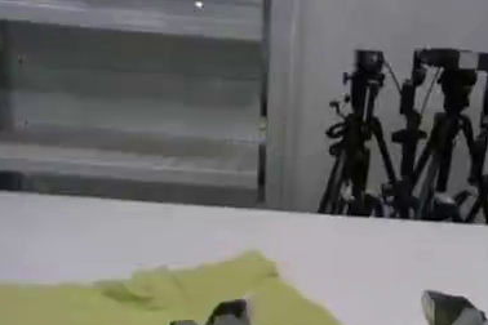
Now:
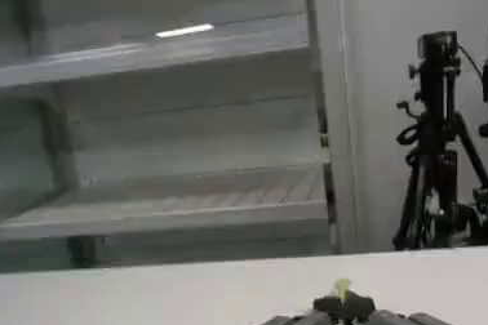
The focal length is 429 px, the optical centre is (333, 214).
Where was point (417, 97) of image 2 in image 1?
[347, 100]
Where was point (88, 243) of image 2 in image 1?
[14, 180]
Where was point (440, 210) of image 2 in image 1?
[352, 197]
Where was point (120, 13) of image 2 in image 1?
out of view
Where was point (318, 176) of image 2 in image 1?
[253, 152]
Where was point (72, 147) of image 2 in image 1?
[12, 86]
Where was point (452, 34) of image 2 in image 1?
[379, 54]
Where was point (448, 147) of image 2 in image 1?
[365, 145]
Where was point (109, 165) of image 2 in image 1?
[47, 111]
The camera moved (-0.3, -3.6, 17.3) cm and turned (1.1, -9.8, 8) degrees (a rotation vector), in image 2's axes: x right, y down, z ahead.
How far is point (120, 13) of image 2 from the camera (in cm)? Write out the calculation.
Match in image 1: out of view, so can't triangulate
Depth ≈ 128.1 cm
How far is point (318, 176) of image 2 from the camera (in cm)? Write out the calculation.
Match in image 1: (253, 152)
Lens distortion: small
With the camera's turn undone = (253, 152) rotated by (-1.1, 9.8, -8) degrees = (320, 168)
Parallax in y = 168 - 176 = -8 px, too small to triangulate
Depth ≈ 118.0 cm
